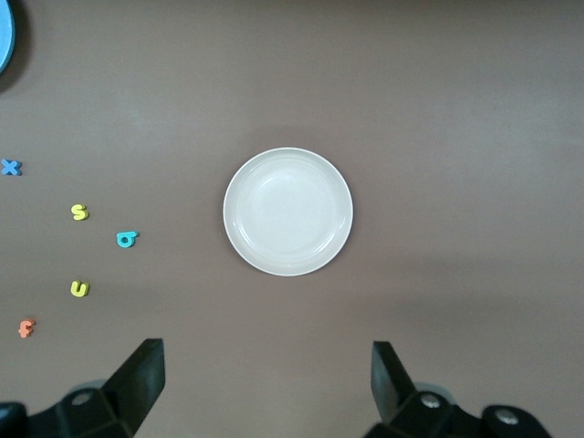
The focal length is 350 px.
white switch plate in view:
False
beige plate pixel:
(x=289, y=213)
